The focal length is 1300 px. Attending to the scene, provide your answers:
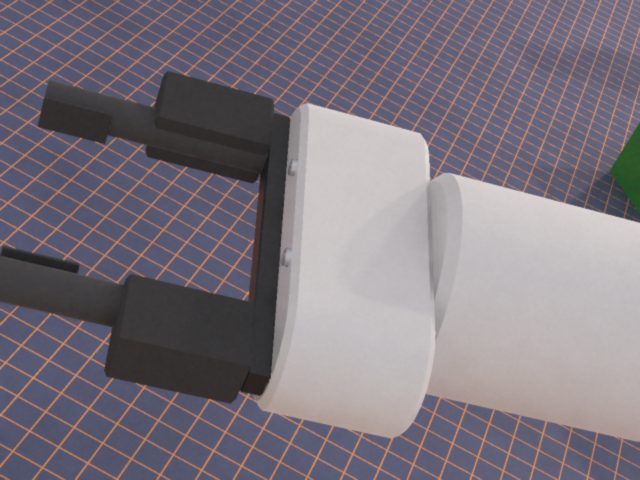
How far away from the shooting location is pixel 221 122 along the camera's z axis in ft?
1.219

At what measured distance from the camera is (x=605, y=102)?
84.4cm

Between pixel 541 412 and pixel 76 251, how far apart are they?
0.787 feet

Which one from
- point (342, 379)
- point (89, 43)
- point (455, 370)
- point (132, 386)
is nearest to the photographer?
point (342, 379)

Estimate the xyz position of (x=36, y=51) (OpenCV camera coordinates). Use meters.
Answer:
(-0.139, -0.092, 0.638)

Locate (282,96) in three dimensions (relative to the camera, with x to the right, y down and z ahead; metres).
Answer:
(-0.020, -0.076, 0.694)

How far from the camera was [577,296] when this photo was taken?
343 mm

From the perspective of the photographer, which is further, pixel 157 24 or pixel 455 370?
pixel 157 24

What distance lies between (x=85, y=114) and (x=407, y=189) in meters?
0.092

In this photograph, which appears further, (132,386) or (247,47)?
(247,47)

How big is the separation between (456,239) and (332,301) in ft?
0.127

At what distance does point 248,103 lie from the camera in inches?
14.99

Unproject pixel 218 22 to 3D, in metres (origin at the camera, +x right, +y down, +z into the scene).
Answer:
(-0.057, -0.122, 0.731)

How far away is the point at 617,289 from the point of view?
347mm

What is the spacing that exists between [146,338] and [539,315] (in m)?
0.103

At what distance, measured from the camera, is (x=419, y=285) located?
33.8cm

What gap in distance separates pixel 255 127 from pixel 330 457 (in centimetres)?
16.8

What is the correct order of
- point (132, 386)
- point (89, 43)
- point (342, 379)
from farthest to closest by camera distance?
point (89, 43) > point (132, 386) > point (342, 379)

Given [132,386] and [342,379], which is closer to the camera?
[342,379]

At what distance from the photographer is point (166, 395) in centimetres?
48.8

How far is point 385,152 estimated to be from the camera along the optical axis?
0.369 metres

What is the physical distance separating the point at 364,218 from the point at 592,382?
0.075 meters

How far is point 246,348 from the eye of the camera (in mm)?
320
